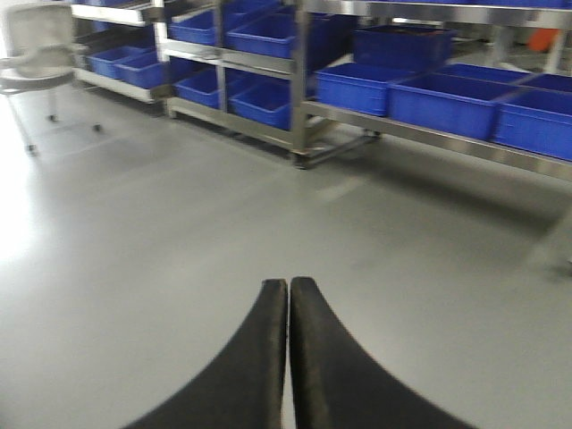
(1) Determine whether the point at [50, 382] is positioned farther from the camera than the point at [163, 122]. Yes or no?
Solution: no
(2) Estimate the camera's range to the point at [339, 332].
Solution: about 0.09 m
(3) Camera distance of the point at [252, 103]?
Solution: about 2.91 m
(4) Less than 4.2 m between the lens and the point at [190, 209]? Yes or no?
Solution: yes
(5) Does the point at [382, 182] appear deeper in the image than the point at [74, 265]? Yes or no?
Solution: yes
